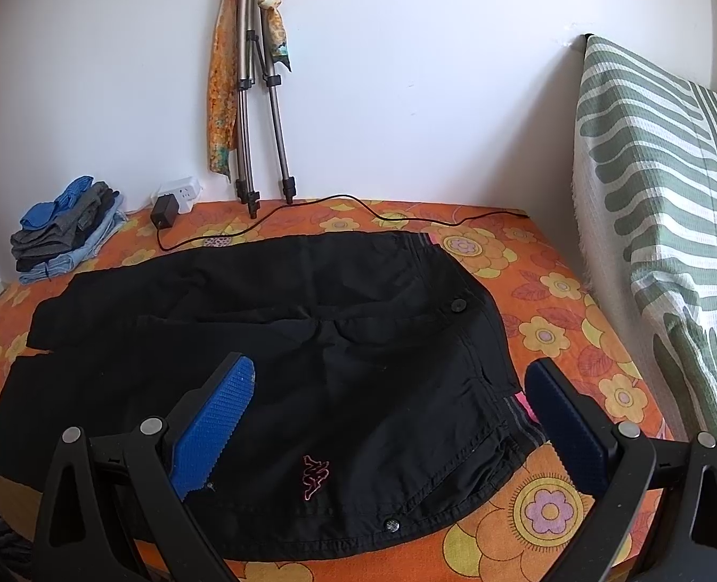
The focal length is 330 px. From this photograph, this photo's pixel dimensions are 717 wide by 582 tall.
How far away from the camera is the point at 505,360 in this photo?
290 millimetres

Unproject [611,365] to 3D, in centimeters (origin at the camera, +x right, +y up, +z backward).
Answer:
(28.8, -9.4, -29.0)

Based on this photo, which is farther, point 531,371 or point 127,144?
point 127,144

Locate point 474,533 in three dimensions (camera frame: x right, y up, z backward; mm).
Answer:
(79, -181, -181)

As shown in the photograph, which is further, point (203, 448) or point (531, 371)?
point (531, 371)

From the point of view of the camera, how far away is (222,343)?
306mm

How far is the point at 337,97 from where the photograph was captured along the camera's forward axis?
0.530 meters

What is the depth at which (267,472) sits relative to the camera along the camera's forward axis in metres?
0.220

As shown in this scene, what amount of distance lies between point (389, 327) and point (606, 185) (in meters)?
0.414

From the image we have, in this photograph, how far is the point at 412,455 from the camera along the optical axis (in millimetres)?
217

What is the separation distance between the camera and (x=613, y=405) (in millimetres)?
247

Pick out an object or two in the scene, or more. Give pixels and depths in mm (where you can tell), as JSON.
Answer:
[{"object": "pants", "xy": [289, 343], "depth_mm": 326}, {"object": "green striped cushion", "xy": [677, 247]}]

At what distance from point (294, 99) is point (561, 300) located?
0.569 metres

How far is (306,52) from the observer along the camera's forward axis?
1.563ft

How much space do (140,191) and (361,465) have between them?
0.795 meters

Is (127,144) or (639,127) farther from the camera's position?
(127,144)

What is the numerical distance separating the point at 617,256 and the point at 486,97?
373 mm

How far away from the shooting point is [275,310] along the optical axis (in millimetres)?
351
